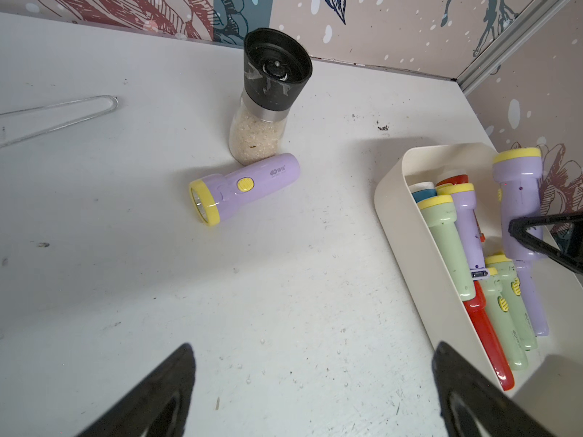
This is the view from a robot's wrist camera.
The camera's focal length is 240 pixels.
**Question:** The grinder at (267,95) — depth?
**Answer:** About 217 mm

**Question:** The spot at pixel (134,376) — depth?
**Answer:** About 211 mm

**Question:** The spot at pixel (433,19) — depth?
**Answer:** About 472 mm

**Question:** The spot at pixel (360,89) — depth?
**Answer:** About 451 mm

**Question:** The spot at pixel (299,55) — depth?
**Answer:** About 229 mm

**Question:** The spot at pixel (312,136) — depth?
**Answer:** About 368 mm

